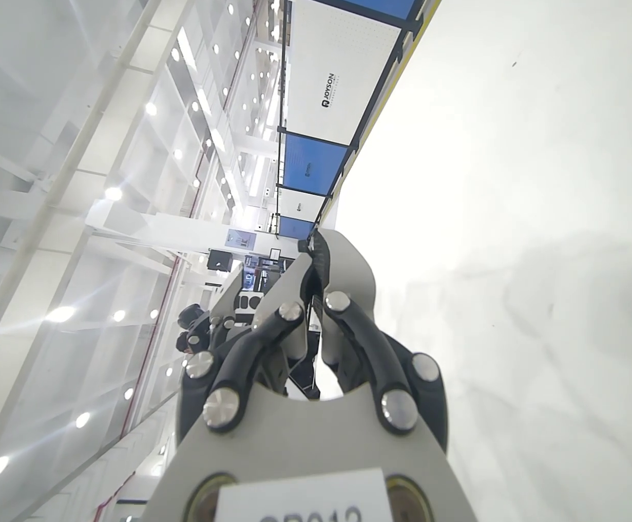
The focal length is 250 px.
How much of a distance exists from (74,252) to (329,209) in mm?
4296

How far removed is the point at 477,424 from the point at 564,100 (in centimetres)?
20.6

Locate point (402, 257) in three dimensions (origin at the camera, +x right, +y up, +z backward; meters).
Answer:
(0.109, 0.005, -0.285)

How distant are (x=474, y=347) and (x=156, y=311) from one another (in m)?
7.984

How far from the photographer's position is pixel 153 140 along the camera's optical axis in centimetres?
499.7

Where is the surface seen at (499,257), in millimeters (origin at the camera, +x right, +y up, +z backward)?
(126, 3, -157)

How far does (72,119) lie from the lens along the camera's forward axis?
3.698 m

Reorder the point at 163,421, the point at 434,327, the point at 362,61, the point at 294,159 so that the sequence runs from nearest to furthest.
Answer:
the point at 434,327 → the point at 362,61 → the point at 294,159 → the point at 163,421

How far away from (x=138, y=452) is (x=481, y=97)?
8512 millimetres

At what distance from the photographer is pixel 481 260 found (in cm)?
17.1

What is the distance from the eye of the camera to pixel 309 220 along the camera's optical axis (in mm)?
4923

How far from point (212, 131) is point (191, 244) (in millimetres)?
3311

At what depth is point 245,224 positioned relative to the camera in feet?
21.693

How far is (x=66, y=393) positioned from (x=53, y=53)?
5.858 meters

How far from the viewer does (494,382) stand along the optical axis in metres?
0.148

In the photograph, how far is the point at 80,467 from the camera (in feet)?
17.001

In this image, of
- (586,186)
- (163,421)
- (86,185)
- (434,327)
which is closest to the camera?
(586,186)

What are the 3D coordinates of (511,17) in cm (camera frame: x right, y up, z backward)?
(15.4, 19.2, -17.1)

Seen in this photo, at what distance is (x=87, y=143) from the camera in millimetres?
3833

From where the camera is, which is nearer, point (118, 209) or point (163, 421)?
point (118, 209)

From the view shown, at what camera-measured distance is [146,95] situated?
4.099 meters

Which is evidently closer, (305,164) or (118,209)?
(305,164)

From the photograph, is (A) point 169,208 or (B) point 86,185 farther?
(A) point 169,208
